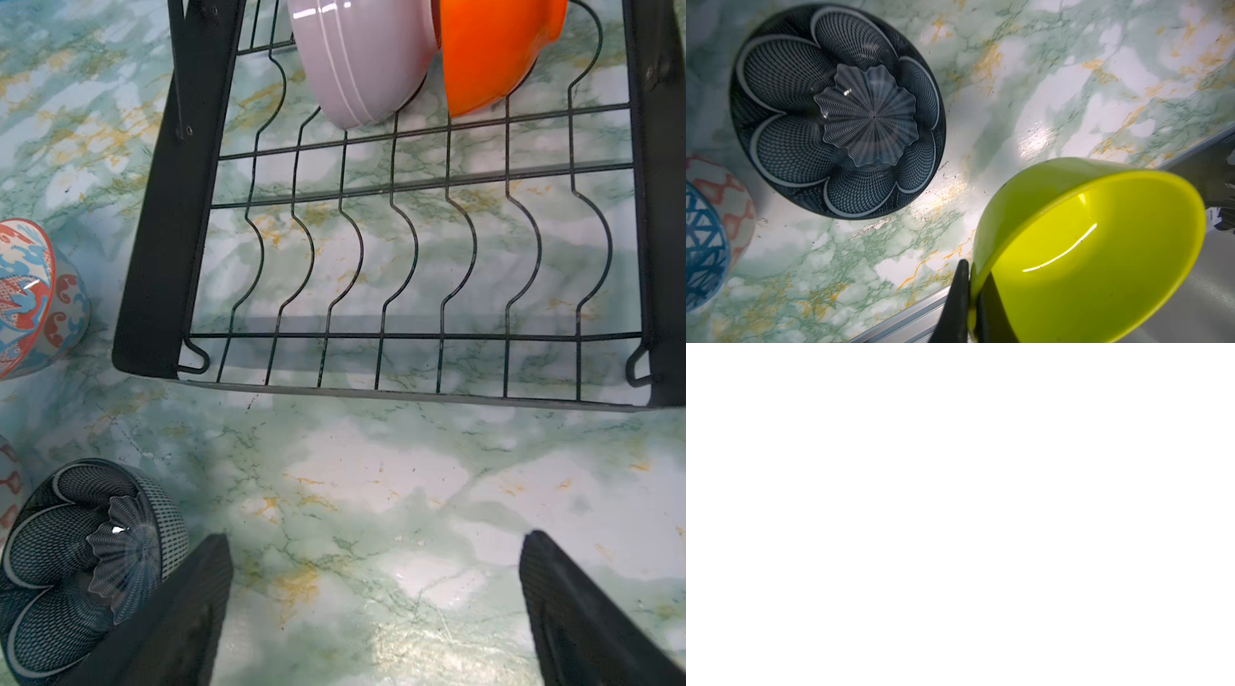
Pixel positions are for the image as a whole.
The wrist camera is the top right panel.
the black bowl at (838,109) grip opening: 11.4 centimetres
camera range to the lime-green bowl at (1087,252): 13.1 centimetres
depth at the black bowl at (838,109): 14.7 centimetres
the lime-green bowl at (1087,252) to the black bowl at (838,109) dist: 20.5 centimetres
